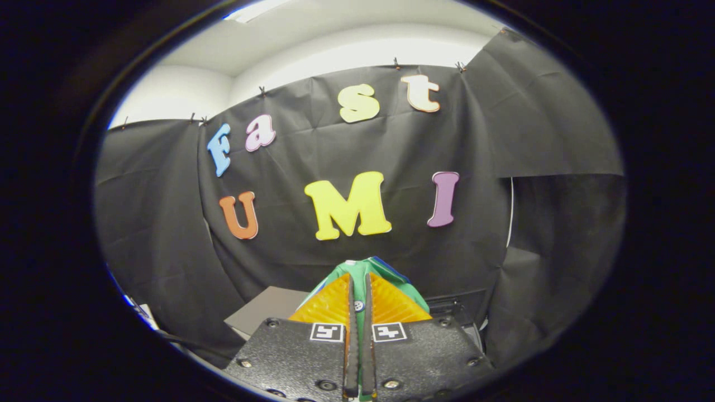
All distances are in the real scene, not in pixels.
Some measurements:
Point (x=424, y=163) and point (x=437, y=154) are 82 mm apart.
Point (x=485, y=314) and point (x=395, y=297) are 1114 mm apart.
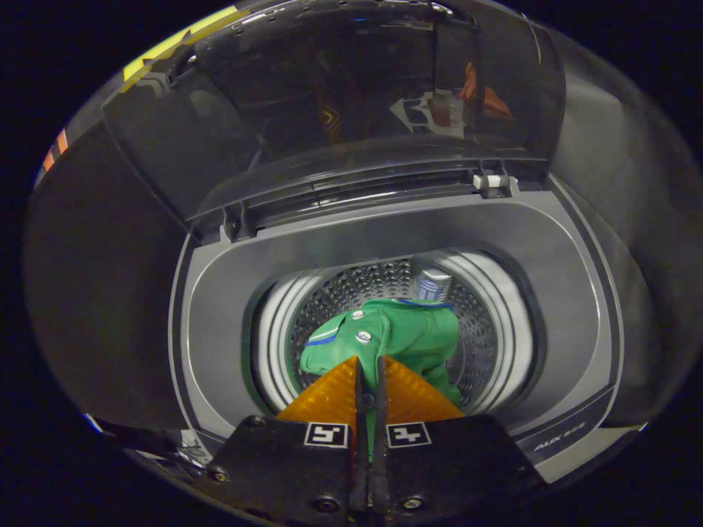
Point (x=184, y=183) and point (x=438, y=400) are 257 mm apart.
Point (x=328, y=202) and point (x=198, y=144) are 131 mm apart.
